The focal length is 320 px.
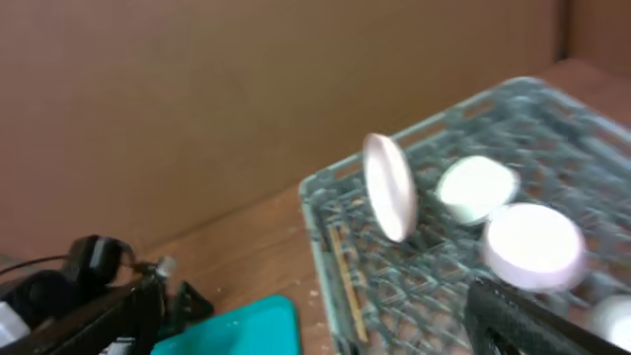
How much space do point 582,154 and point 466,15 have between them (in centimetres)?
32.7

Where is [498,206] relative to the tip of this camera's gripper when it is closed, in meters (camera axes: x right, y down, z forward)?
(0.273, 0.010, 0.371)

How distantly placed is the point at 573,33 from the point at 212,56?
75.5 cm

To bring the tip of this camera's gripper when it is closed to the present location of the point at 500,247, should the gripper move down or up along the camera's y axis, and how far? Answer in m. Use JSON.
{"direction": "down", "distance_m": 0.060}

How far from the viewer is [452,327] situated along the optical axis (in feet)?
1.515

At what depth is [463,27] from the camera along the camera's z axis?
631mm

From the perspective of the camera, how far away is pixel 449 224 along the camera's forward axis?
56.5 cm

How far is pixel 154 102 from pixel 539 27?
80.3 cm

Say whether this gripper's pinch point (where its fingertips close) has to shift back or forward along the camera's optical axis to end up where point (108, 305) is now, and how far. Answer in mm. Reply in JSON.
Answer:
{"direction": "back", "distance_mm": 22}

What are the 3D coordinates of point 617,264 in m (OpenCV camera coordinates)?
(0.413, 0.120, 0.429)

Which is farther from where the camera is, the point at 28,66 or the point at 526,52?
the point at 526,52

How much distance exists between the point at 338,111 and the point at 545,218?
43.6cm

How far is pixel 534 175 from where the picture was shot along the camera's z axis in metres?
0.559

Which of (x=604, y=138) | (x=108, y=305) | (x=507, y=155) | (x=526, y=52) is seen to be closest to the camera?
(x=108, y=305)

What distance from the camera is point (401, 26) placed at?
2.015 ft

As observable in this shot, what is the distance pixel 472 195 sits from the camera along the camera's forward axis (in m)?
0.486

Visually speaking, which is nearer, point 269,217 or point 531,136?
point 531,136

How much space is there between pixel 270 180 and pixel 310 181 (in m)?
0.181

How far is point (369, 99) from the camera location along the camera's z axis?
0.705 meters

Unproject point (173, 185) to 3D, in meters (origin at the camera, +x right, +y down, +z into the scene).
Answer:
(-0.346, 0.024, 0.791)

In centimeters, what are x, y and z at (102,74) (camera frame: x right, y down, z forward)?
(-39.8, -19.2, 59.9)

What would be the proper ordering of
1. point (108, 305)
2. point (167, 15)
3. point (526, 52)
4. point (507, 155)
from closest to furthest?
1. point (108, 305)
2. point (167, 15)
3. point (507, 155)
4. point (526, 52)

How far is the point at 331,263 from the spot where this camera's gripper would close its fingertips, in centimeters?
49.5

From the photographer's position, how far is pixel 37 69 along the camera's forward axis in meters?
0.579

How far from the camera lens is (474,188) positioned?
0.489 metres

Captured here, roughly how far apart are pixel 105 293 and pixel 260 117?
42.7 centimetres
